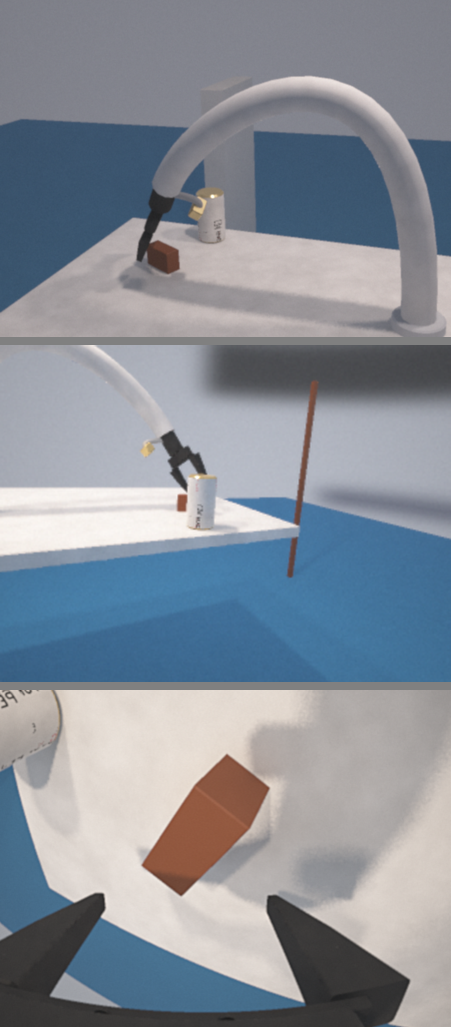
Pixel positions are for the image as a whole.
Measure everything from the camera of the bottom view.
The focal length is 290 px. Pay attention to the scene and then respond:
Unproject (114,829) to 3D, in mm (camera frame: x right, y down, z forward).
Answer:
(-96, -24, 240)

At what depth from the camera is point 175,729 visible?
16.5 centimetres

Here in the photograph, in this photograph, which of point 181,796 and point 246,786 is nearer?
point 246,786

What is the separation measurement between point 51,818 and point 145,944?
206.3cm

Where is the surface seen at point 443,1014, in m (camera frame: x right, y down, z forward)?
(0.265, 0.192, 0.252)

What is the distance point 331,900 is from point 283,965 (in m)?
0.10

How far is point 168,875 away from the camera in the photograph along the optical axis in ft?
0.57

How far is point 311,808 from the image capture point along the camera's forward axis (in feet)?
0.55

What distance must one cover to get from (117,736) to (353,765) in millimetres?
153

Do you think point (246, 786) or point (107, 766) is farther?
point (107, 766)

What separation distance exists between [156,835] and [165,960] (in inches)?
85.93

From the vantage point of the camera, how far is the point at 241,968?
1.005 feet

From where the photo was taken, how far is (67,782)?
225 mm

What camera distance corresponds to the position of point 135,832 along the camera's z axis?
0.23 meters

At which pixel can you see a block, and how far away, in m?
[206, 825], 0.141 m

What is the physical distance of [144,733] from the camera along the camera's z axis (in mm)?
173

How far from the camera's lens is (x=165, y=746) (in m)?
0.17

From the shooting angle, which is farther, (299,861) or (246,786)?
(299,861)
